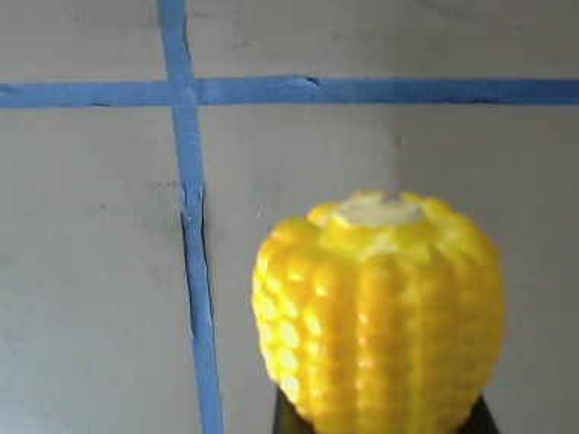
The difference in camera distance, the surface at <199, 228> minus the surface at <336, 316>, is seventeen centimetres.
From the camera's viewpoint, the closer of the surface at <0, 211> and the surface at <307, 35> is the surface at <307, 35>.
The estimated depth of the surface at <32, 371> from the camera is thirty-four centimetres.
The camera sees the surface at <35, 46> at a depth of twenty-seven centimetres.
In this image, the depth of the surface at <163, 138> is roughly twenty-eight centimetres.
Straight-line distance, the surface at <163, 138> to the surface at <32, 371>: fourteen centimetres.
